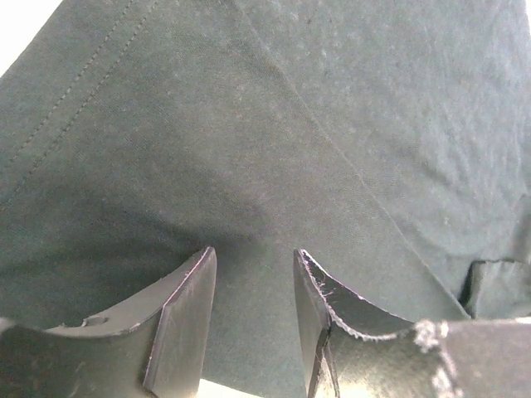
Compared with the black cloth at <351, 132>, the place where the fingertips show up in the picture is lower.
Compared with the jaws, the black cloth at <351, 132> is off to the right.
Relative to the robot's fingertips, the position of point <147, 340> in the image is lower.
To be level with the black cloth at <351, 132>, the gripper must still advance 7.0 cm.
